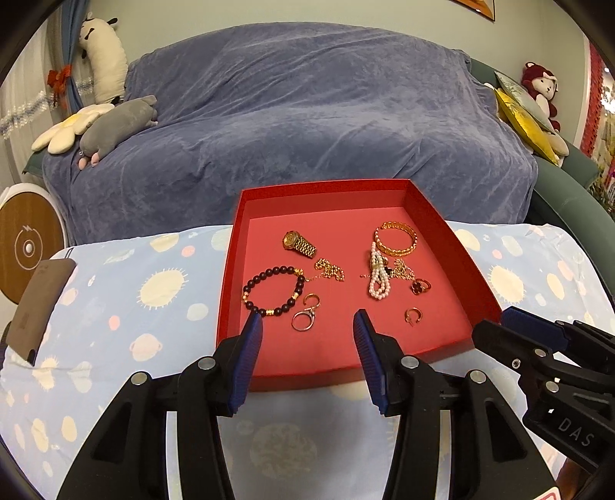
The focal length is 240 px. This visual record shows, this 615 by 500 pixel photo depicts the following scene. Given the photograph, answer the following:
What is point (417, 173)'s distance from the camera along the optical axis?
684 mm

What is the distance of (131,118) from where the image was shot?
2.276ft

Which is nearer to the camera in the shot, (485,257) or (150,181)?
(485,257)

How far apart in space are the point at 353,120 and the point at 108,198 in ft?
3.06

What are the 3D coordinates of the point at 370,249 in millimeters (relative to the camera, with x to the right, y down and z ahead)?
(69, -10, 259)

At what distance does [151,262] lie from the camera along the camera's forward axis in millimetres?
273

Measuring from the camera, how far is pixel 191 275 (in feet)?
0.85

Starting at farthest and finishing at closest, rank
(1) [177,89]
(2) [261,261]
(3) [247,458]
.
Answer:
(1) [177,89] → (2) [261,261] → (3) [247,458]

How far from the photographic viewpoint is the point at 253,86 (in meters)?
0.81

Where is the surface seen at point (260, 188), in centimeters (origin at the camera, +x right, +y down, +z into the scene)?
(-6.4, -9.3, 30.3)

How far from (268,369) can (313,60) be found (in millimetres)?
1144

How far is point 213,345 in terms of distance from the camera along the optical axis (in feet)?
0.66

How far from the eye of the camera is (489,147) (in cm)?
66.7

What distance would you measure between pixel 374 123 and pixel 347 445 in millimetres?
819

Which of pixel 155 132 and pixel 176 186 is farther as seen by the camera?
pixel 155 132

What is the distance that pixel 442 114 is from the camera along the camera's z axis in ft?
2.60

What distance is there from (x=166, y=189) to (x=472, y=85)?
161.2 centimetres
